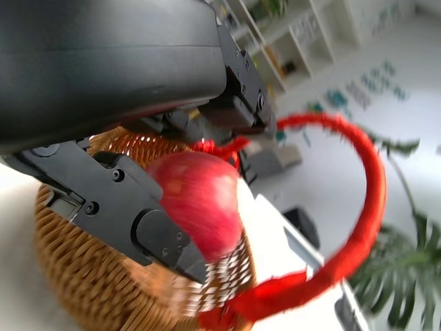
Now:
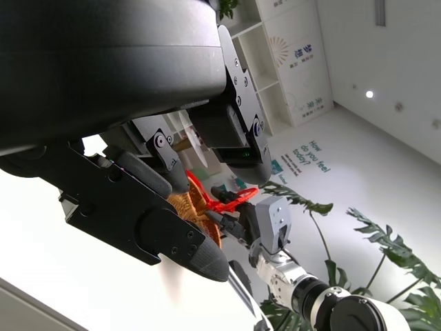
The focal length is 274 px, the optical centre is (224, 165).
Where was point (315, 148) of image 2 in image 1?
[388, 71]
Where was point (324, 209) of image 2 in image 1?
[407, 146]
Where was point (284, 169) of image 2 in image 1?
[349, 102]
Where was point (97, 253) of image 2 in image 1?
out of view
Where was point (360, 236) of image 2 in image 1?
out of view
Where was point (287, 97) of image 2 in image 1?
[352, 10]
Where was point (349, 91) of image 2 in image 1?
out of view
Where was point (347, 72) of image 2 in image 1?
out of view
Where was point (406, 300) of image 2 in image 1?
out of view
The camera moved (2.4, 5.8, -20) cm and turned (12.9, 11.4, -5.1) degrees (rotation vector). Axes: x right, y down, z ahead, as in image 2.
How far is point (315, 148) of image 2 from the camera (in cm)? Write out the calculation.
Same point in image 1: (388, 71)
Lens distortion: small
Without the rotation = (388, 71) rotated by (-12.9, -11.4, 5.1) degrees = (320, 152)
Shift in x = 320 - 315 = 5 px, too small to triangulate
Depth ≈ 374.8 cm
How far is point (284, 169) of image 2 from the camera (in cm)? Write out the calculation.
Same point in image 1: (349, 102)
Lens distortion: small
Without the rotation = (349, 102) rotated by (-12.9, -11.4, 5.1) degrees = (288, 175)
Shift in y = 175 - 169 = 6 px, too small to triangulate
Depth ≈ 373.5 cm
